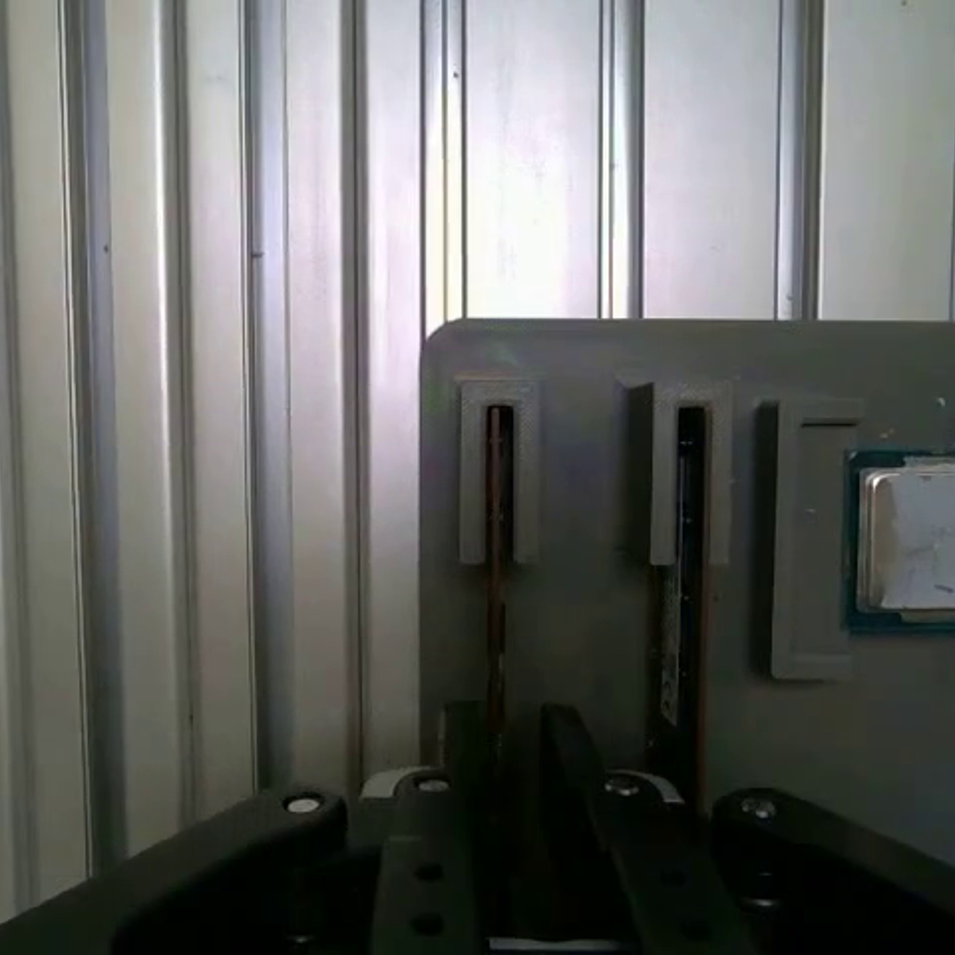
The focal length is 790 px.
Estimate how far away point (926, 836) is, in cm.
17.2
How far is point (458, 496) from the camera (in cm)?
16.7
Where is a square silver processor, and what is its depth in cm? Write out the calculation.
Location: (938, 518)
Endpoints: (934, 618), (940, 461)
Span in pixels = sqrt((940 - 934)^2 + (618 - 461)^2) = 157 px
Physical span: about 3.2 cm
Distance from the camera = focal length * physical span / span in pixels = 790 * 3.2 / 157 = 16.1 cm
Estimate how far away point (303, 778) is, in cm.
17.9
